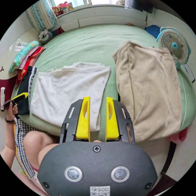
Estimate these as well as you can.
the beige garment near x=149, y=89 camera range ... 14.1 centimetres
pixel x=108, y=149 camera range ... 4.2 centimetres
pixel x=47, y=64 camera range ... 41.8 centimetres
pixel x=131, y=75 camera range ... 17.4 centimetres
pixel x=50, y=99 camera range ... 29.8 centimetres
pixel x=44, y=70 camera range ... 39.4 centimetres
